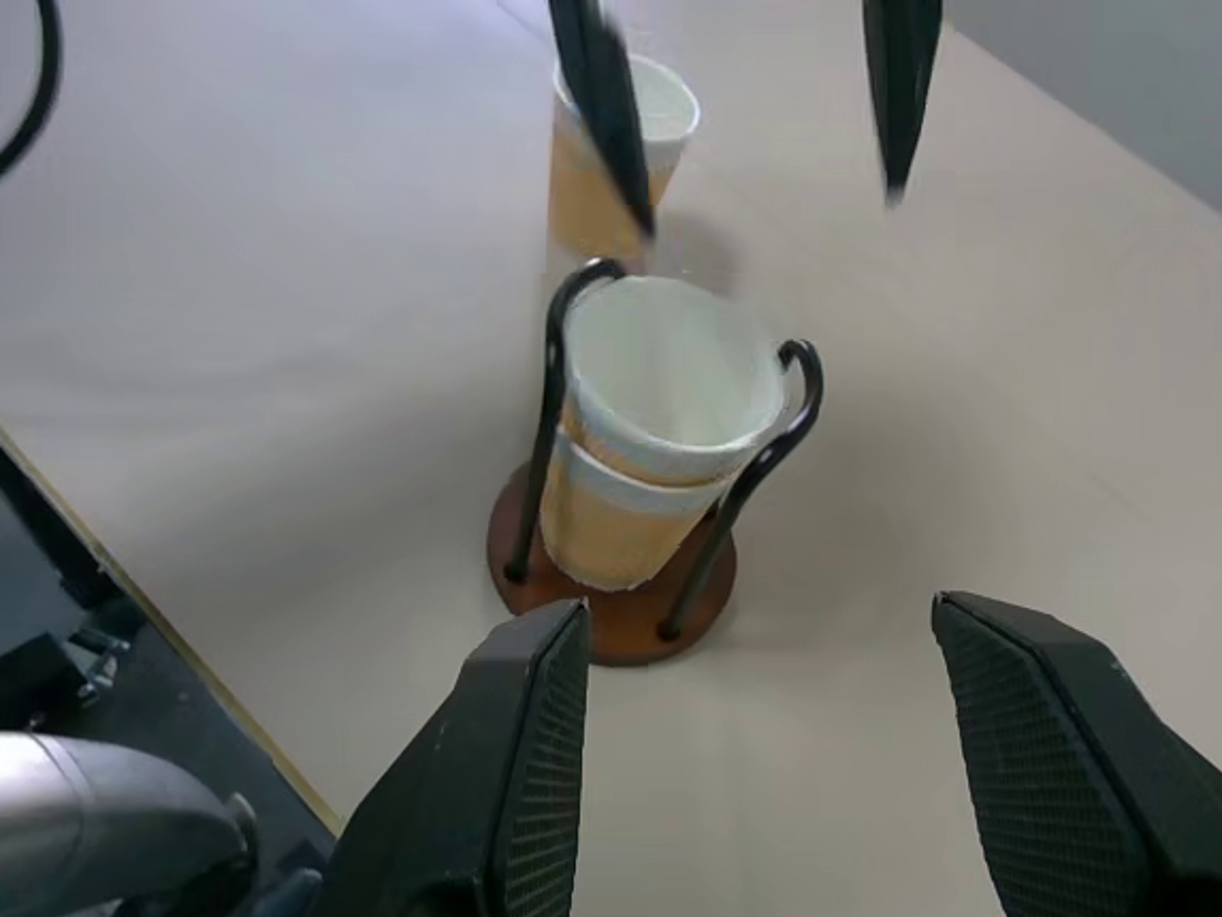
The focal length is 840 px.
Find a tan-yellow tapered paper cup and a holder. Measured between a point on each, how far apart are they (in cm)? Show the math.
Tan-yellow tapered paper cup: pixel (613, 527), depth ≈ 29.2 cm
Holder: pixel (647, 623), depth ≈ 33.8 cm
Difference in the image plane ≈ 4.1 cm
Depth difference = 33.8 - 29.2 = 4.6 cm
Total distance = √(difference in the image plane² + depth difference²) = √(4.1² + 4.6²) = 6.2 cm
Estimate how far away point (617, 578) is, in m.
0.33
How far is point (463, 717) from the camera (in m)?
0.07
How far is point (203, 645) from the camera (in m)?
0.29
